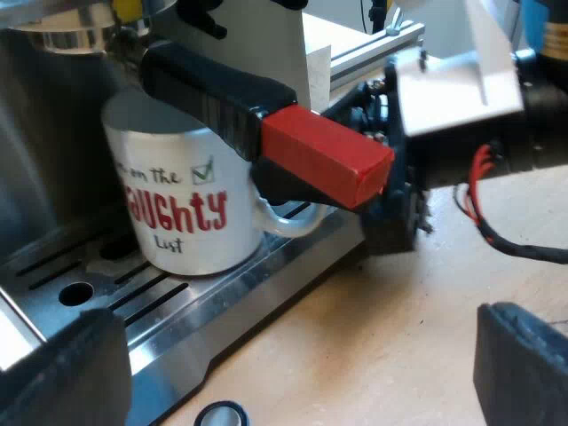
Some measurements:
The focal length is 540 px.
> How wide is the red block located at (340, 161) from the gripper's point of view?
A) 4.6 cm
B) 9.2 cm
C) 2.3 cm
C)
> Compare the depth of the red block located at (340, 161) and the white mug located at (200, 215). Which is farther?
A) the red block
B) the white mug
B)
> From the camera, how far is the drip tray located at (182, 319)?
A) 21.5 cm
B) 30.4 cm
B)
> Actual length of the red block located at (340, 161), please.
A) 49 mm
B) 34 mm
A)
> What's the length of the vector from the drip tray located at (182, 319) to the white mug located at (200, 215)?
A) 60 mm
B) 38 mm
A)
